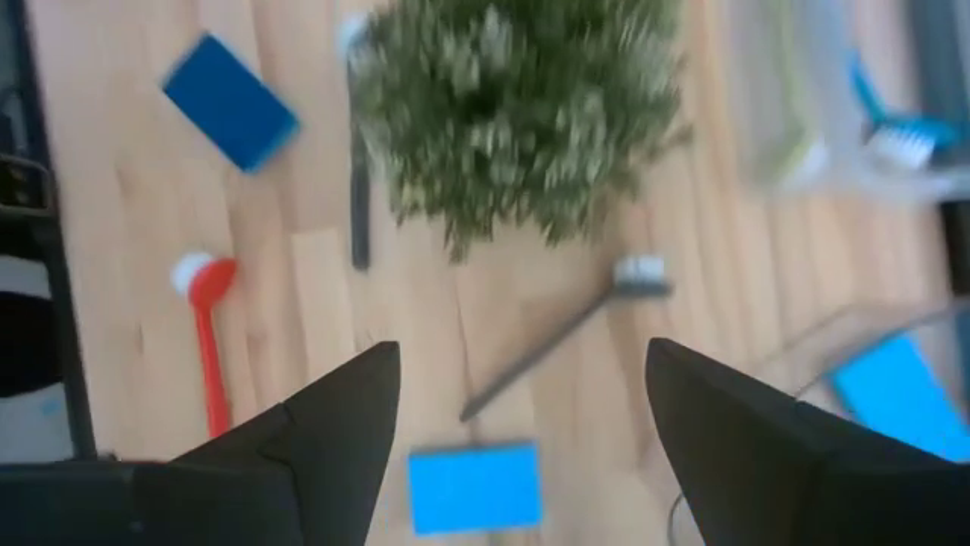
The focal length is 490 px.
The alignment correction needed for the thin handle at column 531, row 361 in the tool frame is 3 cm right and 15 cm down.
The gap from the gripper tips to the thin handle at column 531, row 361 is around 30 cm.
